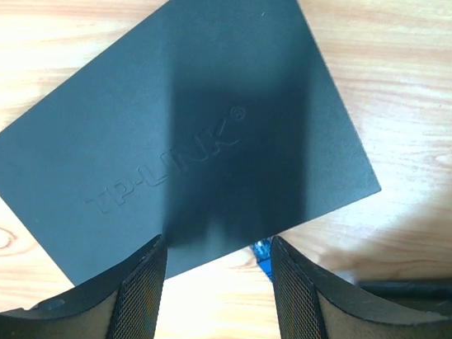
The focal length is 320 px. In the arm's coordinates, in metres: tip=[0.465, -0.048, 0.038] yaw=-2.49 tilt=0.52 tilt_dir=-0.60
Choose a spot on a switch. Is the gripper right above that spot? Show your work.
Switch: pixel (174, 140)
Going straight down, the gripper lands at: (218, 244)
Error right in the image ≈ -0.017 m
Error up in the image ≈ 0.049 m
Image right, in the arm's axes = (cos(yaw), sin(yaw)) = (cos(-2.49), sin(-2.49)) = (-0.795, -0.606)
Image up, in the arm's axes = (-sin(yaw), cos(yaw)) = (0.606, -0.795)
Move = error right × image right + error up × image up = -0.017 × (-0.795, -0.606) + 0.049 × (0.606, -0.795) = (0.043, -0.029) m
Goal = tip + move = (0.465, -0.048) + (0.043, -0.029) = (0.508, -0.077) m
Length of the move = √(0.043² + (-0.029)²) = 0.052 m
Lined up (within 0.02 m)? 0.052 ≥ 0.02, so no
